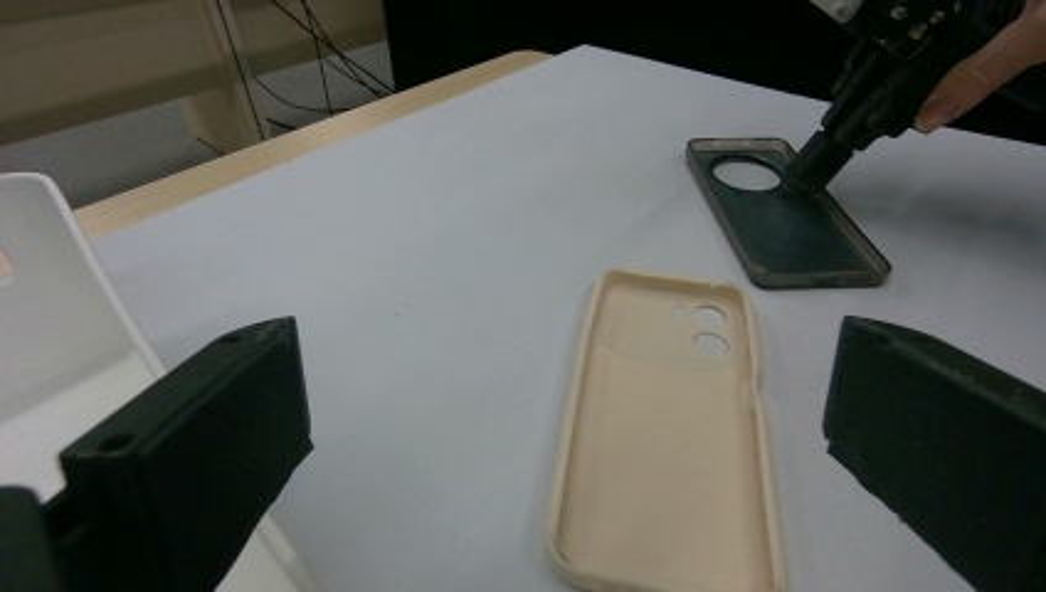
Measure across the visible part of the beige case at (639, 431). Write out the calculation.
Actual size ≈ 8.8 cm
Endpoints: (563, 431), (765, 431)
Size in pixels = 765 - 563 = 202 px
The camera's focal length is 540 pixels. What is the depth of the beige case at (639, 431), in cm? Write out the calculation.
Depth = focal length × actual size / size in pixels = 540 × 8.8 / 202 = 23.5 cm
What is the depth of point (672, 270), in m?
0.326
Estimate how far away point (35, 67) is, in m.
1.189
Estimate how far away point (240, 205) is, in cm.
37.8
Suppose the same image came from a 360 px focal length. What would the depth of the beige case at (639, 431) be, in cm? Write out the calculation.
Depth = focal length × actual size / size in pixels = 360 × 8.8 / 202 = 15.7 cm
